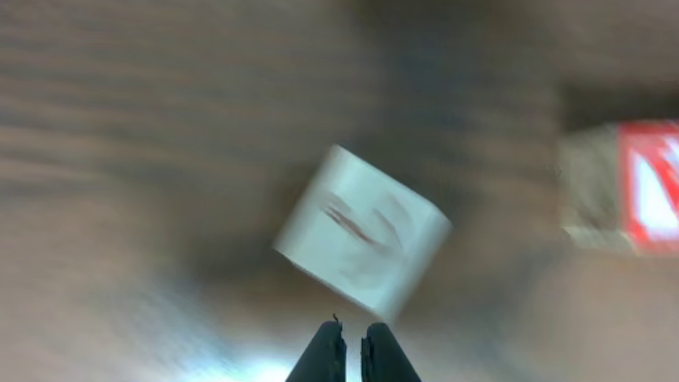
<question>So how far away from us is the spot at <349, 359> in this picture?
[a] 8.2 inches
[b] 2.4 inches
[c] 3.6 inches
[d] 5.4 inches</question>
<answer>d</answer>
<question>So how far away from us is the spot at <410, 94> in this picture?
[a] 9.2 inches
[b] 5.5 inches</question>
<answer>b</answer>
<question>So how far away from us is the spot at <342, 179> in this picture?
[a] 4.2 inches
[b] 2.5 inches</question>
<answer>a</answer>
<question>So how far away from us is the spot at <248, 227> in this picture?
[a] 3.6 inches
[b] 5.4 inches</question>
<answer>b</answer>
<question>So how far away from us is the spot at <411, 282> in this picture?
[a] 8.2 inches
[b] 5.4 inches
[c] 12.3 inches
[d] 18.6 inches</question>
<answer>b</answer>
<question>So how far away from us is the spot at <65, 17> in this picture?
[a] 5.4 inches
[b] 10.1 inches</question>
<answer>a</answer>
<question>If you measured straight from the spot at <248, 227> to the spot at <65, 17> with a ruler, what would you get?
[a] 2.0 inches
[b] 3.4 inches</question>
<answer>b</answer>
<question>Say how far the spot at <349, 359> is from the spot at <410, 94>.
[a] 2.0 inches
[b] 8.8 inches
[c] 5.4 inches
[d] 3.3 inches</question>
<answer>d</answer>
